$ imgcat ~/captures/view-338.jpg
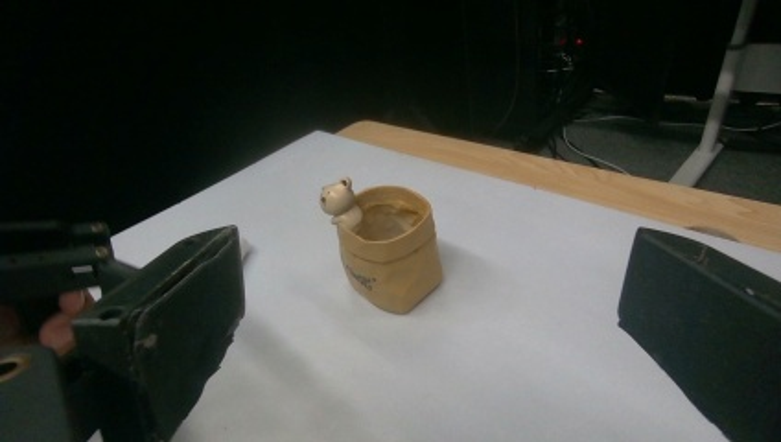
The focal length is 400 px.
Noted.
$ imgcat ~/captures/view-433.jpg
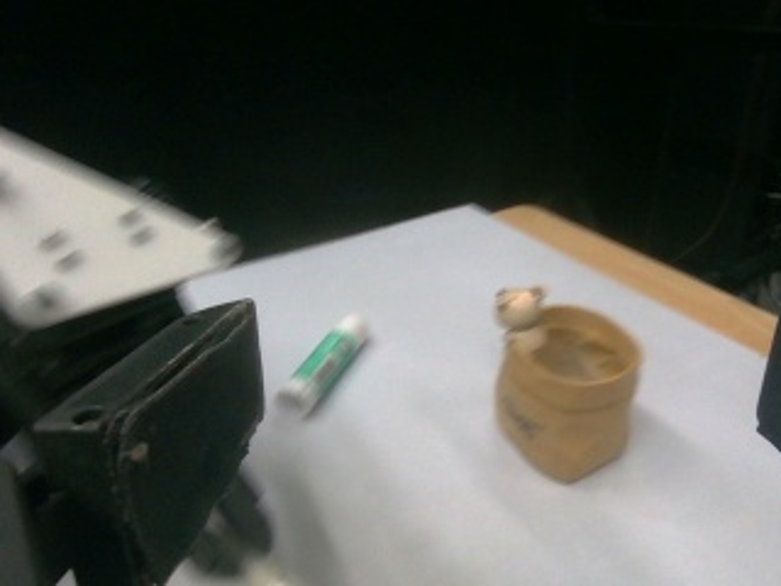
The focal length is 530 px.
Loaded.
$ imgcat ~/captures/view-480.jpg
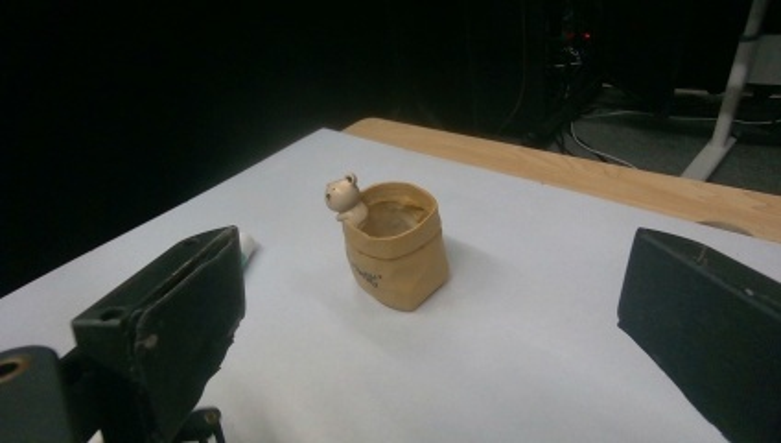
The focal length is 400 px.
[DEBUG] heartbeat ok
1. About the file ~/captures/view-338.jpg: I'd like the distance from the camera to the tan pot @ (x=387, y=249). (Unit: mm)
280 mm.
